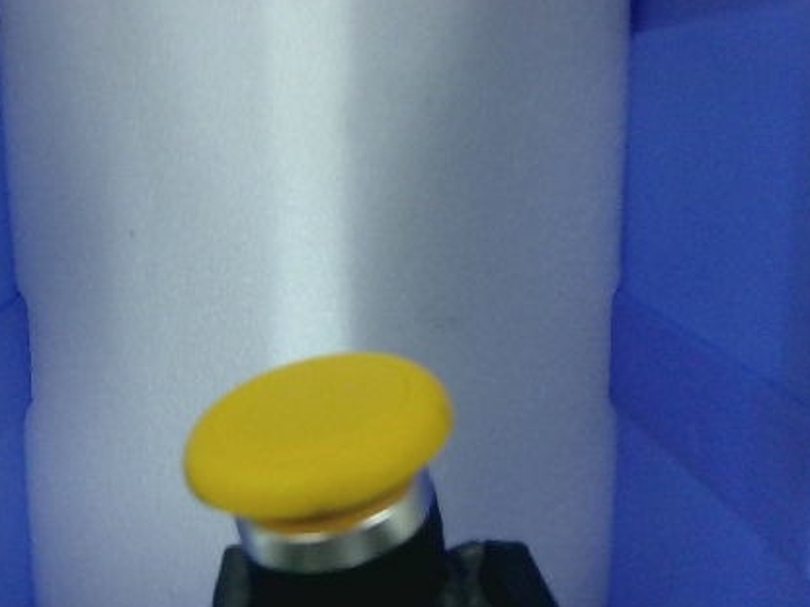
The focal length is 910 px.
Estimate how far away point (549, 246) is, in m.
0.257
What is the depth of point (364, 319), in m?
0.262
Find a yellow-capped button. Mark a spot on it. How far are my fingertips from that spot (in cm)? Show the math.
Where the fingertips would meet: pixel (375, 600), depth: about 16.0 cm
Yellow-capped button: pixel (319, 430), depth: about 13.3 cm
Forward = object depth - fingertip depth = 13.3 - 16.0 = -2.7 cm
Right of the fingertips: about -1.0 cm
Down from the fingertips: about -3.5 cm
Distance = sqrt(forward^2 + right^2 + down^2) = sqrt((-2.7)^2 + (-1.0)^2 + (-3.5)^2) = 4.5 cm
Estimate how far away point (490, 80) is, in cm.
25.0
